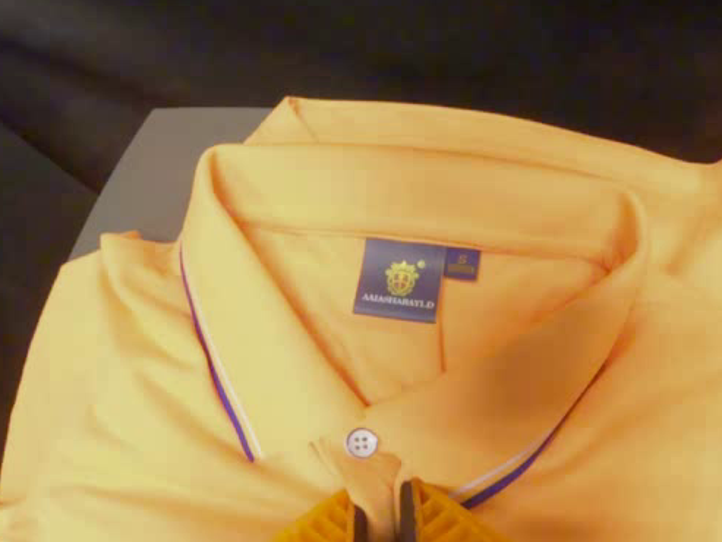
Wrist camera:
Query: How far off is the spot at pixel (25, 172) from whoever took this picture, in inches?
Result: The depth is 27.5 in.
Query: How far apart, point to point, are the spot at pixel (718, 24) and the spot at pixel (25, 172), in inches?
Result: approx 42.5 in
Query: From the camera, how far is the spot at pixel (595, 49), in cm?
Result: 43.3 cm from the camera.
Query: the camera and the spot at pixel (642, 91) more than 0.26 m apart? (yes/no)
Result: yes
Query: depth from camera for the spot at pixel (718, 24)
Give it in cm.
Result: It's about 32.6 cm away.
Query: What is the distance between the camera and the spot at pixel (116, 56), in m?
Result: That's 0.565 m.
